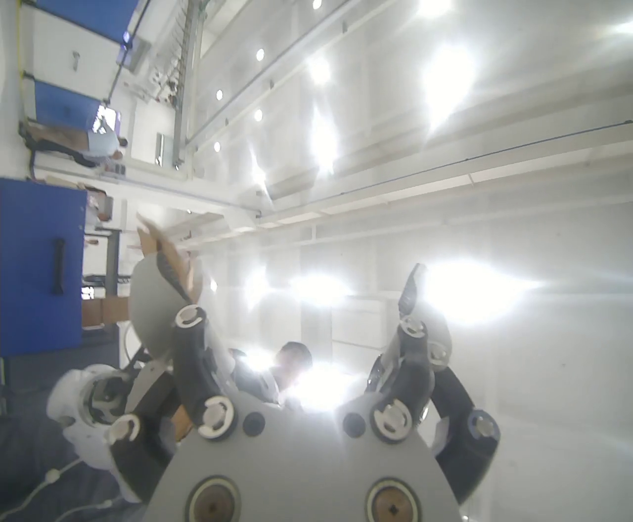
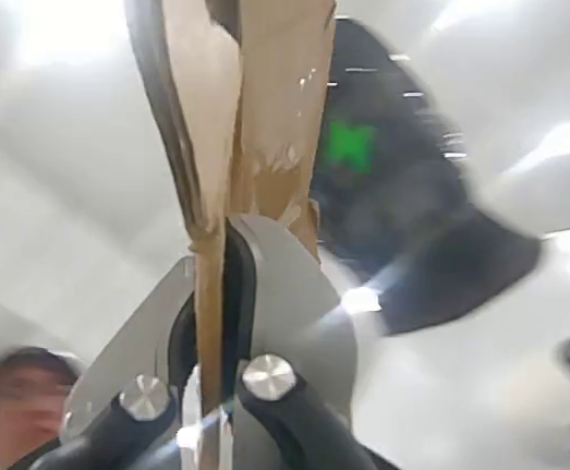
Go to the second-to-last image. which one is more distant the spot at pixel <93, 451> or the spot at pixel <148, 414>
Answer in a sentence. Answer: The spot at pixel <93, 451> is further.
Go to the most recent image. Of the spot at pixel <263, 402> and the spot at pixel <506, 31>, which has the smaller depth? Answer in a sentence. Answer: The nearer one is the spot at pixel <263, 402>.
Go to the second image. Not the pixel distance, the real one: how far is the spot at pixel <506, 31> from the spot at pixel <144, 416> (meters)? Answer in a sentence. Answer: My estimate is 4.45 metres.
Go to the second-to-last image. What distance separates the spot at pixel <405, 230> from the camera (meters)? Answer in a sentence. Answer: That's 4.36 metres.
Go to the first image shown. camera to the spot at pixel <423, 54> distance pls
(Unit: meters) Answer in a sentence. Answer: It's roughly 3.26 metres from the lens.
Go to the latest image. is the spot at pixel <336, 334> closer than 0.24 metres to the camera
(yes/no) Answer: Yes
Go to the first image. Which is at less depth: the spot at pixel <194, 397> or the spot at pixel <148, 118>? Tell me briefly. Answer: The spot at pixel <194, 397>.
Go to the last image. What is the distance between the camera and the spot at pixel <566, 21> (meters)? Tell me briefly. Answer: Close to 4.03 metres.
